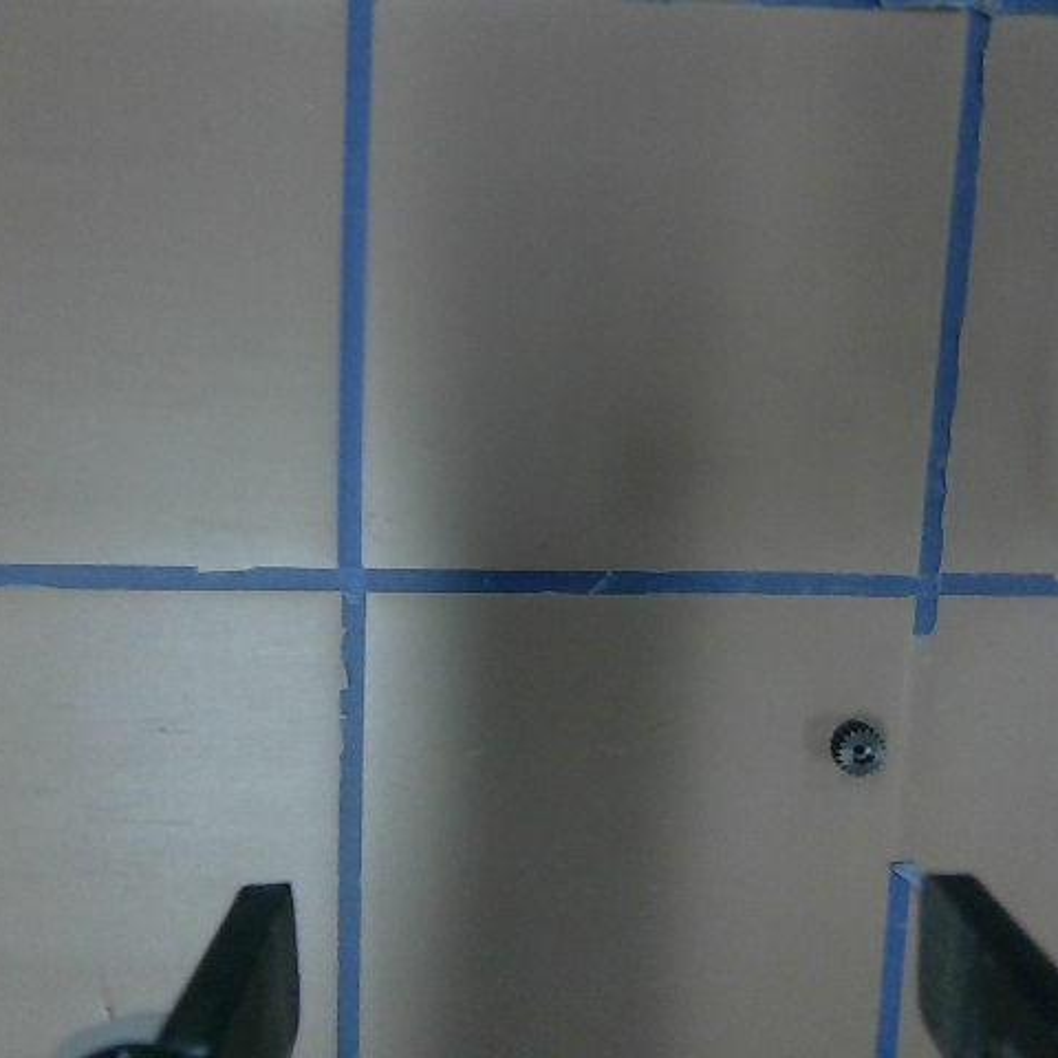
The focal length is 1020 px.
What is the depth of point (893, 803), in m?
0.45
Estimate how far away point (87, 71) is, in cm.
39.5
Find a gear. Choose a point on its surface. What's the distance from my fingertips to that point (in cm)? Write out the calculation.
Where the fingertips would meet: pixel (601, 899), depth ~ 16.0 cm
Gear: pixel (856, 743), depth ~ 43.3 cm
Forward = object depth - fingertip depth = 43.3 - 16.0 = 27.3 cm
Right of the fingertips ~ 12.9 cm
Down from the fingertips ~ 3.2 cm
Distance = sqrt(forward**2 + right**2 + down**2) = sqrt(27.3**2 + 12.9**2 + 3.2**2) = 30.4 cm
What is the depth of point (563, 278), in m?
0.41
